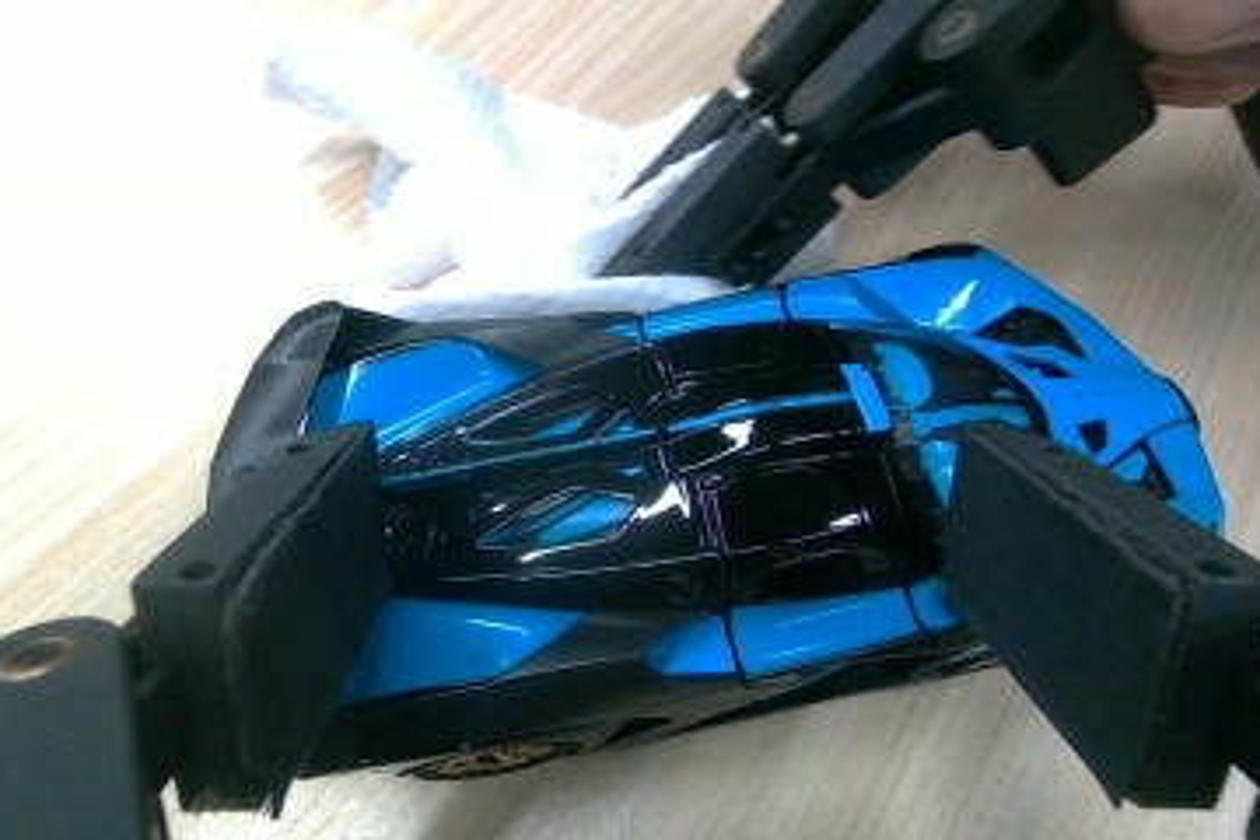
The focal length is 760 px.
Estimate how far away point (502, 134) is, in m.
0.156
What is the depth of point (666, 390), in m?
0.107
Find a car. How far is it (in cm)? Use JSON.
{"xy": [666, 474], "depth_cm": 10.0}
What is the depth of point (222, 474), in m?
0.093
